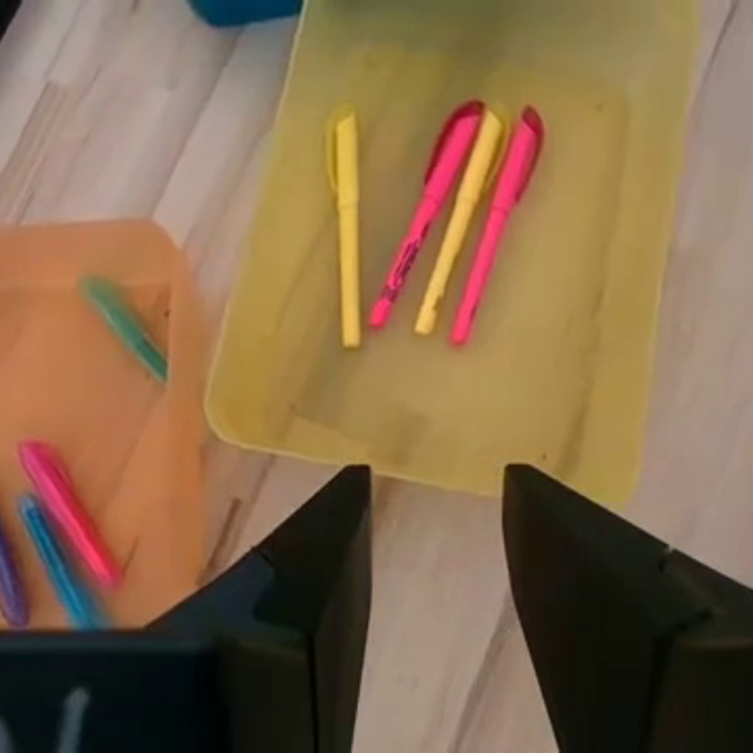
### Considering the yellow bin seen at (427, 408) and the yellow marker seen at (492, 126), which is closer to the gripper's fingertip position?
the yellow bin

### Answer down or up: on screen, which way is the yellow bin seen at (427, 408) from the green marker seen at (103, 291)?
down

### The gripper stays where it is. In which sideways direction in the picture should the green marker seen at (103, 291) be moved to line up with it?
right

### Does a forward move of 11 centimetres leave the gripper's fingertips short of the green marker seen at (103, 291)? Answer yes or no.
yes

